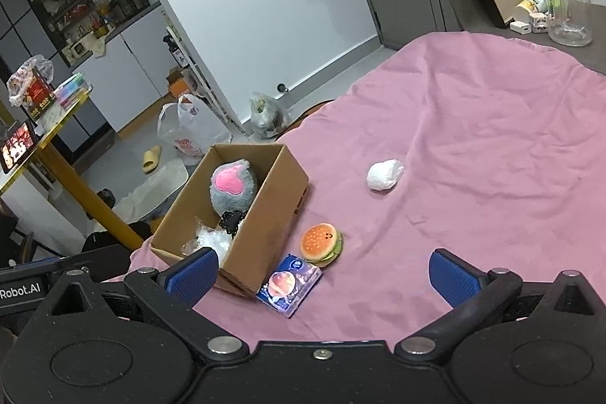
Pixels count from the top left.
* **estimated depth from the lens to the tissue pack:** 14.7 inches
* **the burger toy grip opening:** 2.1 inches
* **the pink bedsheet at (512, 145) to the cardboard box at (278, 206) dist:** 13.0 inches
